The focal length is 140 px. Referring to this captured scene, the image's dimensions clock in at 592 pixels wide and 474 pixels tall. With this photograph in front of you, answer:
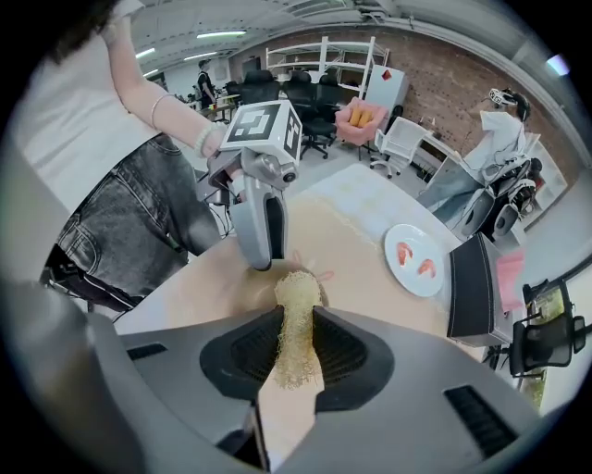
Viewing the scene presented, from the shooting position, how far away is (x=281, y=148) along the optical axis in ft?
0.455

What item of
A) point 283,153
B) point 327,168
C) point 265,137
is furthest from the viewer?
point 327,168

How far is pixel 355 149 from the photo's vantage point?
229.4cm

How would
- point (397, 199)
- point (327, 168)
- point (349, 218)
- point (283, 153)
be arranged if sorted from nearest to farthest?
point (283, 153), point (349, 218), point (397, 199), point (327, 168)

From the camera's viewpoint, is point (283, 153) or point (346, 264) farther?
point (346, 264)

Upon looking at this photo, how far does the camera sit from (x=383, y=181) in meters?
0.365

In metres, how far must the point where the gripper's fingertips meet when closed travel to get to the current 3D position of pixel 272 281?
0.090

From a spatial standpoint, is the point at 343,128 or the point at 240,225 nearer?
the point at 240,225

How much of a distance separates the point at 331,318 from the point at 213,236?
1.341 feet

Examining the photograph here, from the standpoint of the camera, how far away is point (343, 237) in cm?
25.5

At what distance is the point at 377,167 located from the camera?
204.5cm

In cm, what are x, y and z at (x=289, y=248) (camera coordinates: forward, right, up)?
(23.8, -1.5, -1.5)

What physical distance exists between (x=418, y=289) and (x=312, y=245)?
20.8 centimetres

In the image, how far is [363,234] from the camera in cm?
26.0

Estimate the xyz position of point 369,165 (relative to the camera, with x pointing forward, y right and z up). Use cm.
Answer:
(201.1, 117.3, 123.6)

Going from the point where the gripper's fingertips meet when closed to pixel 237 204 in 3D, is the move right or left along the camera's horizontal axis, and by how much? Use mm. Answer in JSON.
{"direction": "left", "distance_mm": 63}

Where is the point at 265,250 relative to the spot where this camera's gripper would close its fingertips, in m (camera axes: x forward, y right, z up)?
(0.047, -0.030, 0.041)

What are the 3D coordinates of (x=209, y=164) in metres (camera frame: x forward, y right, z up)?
(0.140, -0.108, 0.091)

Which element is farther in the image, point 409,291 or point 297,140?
point 409,291

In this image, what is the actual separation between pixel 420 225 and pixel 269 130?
378 mm

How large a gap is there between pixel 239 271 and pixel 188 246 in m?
0.260

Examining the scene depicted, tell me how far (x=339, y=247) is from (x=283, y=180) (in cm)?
14.8

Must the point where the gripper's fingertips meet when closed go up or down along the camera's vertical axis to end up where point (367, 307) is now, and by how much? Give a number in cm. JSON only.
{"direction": "down", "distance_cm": 5.2}

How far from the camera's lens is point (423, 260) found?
0.745ft

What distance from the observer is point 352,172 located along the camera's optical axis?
1.237 feet

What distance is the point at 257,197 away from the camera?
14.9cm

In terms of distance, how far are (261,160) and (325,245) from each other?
0.552 ft
